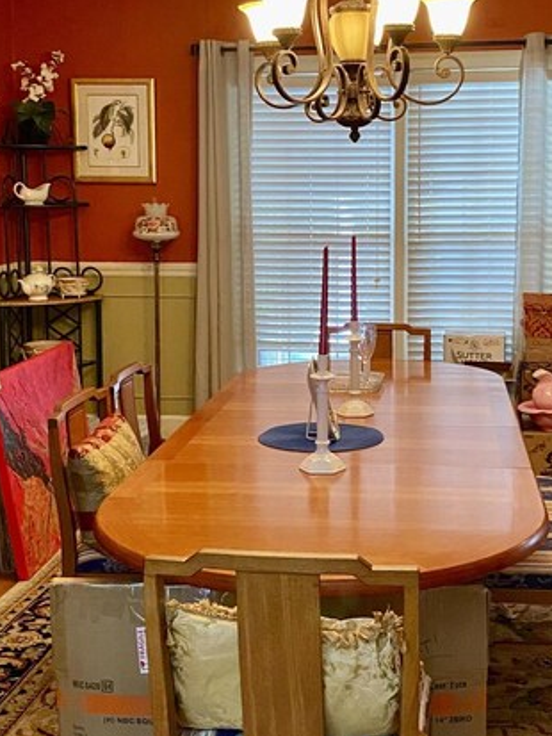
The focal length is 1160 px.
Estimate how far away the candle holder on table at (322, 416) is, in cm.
291.8
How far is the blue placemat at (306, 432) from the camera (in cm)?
322.5
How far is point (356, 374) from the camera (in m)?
3.766
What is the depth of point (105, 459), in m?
3.029
